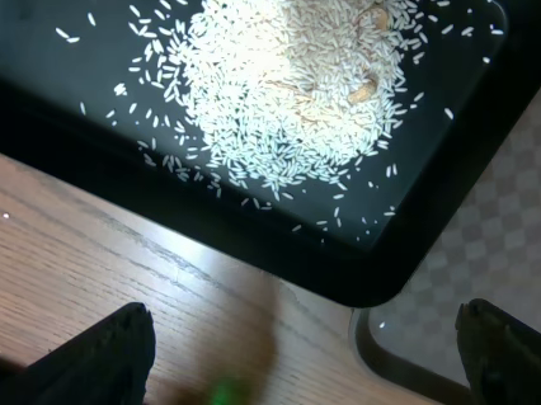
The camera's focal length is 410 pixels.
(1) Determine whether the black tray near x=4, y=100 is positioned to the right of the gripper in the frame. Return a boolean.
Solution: false
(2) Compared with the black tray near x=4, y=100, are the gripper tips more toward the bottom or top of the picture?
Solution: bottom
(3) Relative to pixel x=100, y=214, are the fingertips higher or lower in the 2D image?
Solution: lower
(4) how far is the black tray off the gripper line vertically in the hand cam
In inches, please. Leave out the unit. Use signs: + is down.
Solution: -0.4
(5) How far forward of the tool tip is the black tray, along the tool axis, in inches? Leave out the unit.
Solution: 5.8
